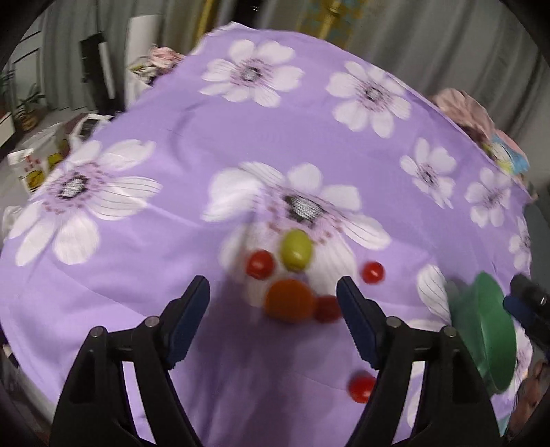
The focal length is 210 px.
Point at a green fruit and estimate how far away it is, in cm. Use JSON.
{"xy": [296, 246], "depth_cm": 19.7}
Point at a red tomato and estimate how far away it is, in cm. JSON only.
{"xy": [260, 266], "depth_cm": 18.2}
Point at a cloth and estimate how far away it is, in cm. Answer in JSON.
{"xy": [270, 134], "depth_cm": 36.6}
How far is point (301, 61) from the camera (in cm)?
42.4
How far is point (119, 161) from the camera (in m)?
0.224
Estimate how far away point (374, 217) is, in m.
0.292
